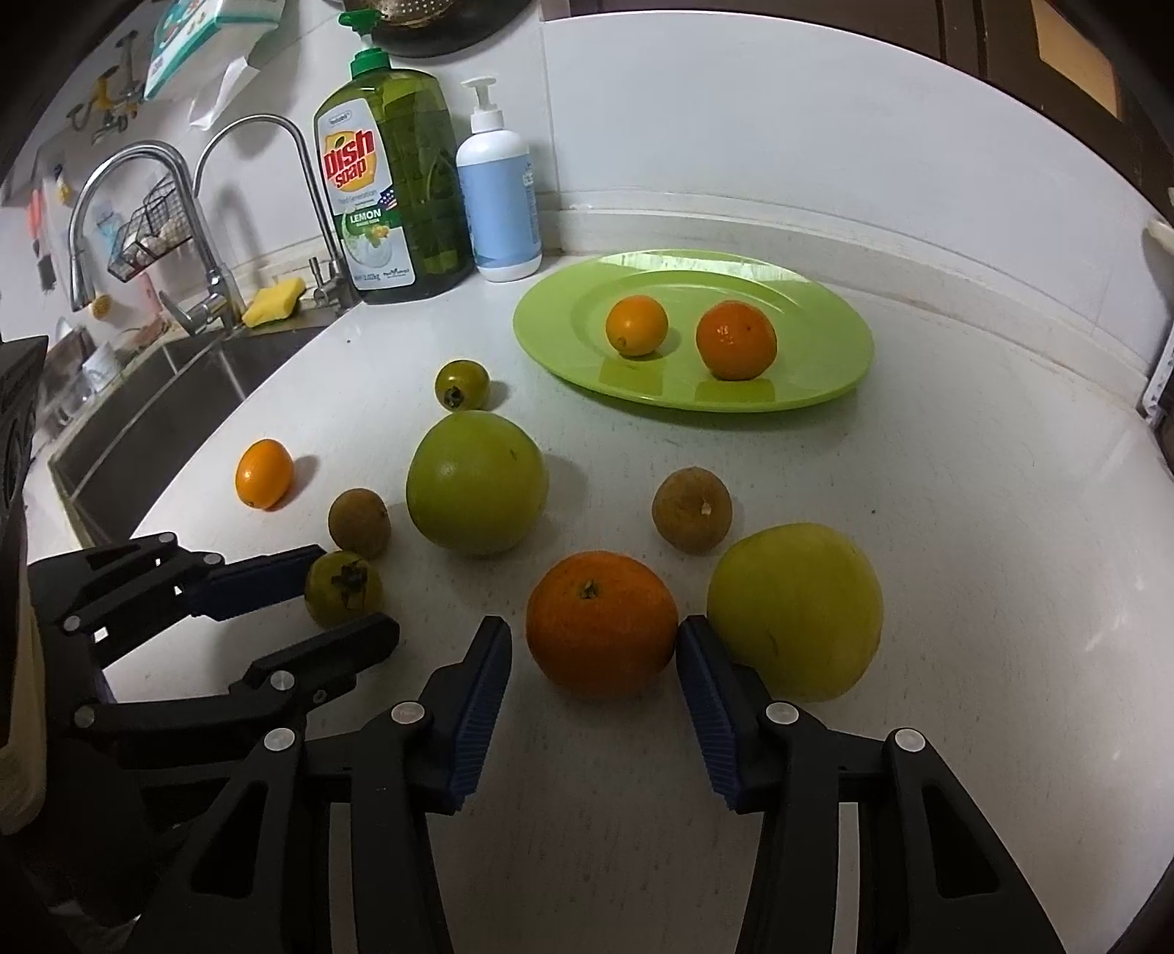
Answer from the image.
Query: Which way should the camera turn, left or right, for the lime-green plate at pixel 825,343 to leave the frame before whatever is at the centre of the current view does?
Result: Left
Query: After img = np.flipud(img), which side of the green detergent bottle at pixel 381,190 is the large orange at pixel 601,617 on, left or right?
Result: Right
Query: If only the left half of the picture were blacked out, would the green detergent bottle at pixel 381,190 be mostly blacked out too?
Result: Yes
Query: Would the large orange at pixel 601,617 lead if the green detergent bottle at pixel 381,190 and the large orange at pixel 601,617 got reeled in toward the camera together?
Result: Yes
